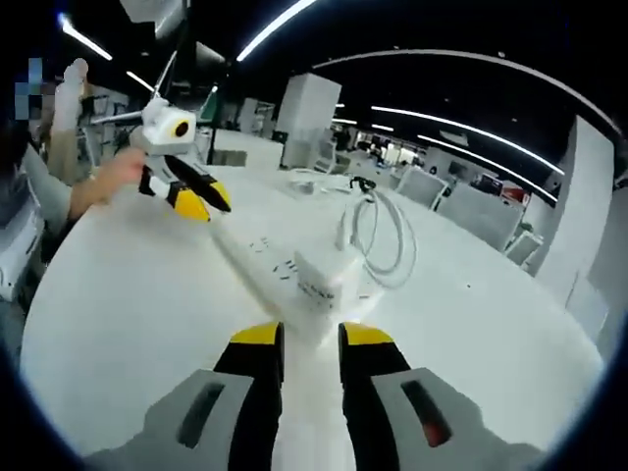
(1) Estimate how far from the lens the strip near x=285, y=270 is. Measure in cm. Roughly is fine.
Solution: 19 centimeters
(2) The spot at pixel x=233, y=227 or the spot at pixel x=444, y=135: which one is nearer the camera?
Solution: The spot at pixel x=233, y=227
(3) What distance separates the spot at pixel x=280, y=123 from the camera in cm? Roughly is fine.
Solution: 445 centimeters
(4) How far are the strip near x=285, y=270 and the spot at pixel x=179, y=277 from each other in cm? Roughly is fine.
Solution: 11 centimeters
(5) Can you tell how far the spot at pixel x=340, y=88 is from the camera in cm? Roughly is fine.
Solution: 420 centimeters
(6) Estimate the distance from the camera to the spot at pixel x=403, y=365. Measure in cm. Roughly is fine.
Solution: 7 centimeters
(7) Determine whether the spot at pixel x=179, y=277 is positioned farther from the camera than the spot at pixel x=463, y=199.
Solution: No
